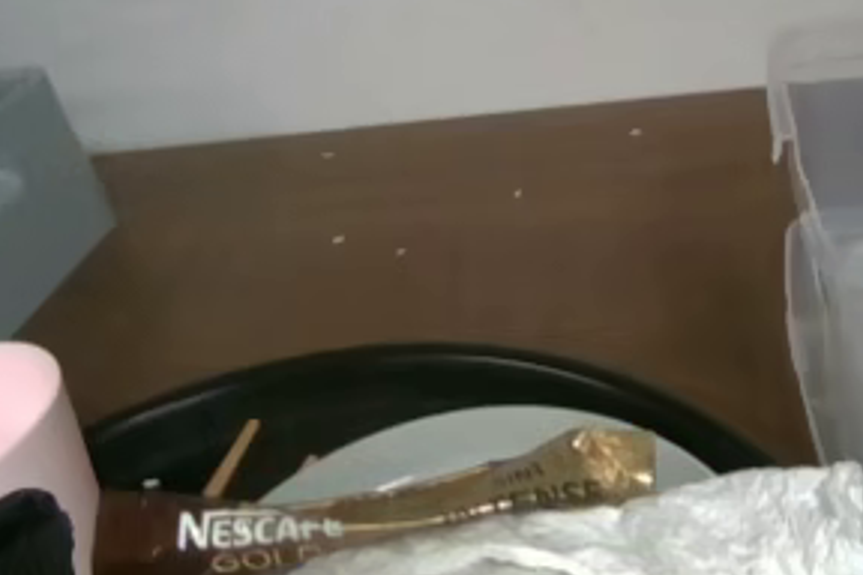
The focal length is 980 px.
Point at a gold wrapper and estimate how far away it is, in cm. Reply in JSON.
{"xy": [181, 540], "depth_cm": 29.0}
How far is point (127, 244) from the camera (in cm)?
57.4
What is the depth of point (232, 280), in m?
0.52
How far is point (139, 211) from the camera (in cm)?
60.8
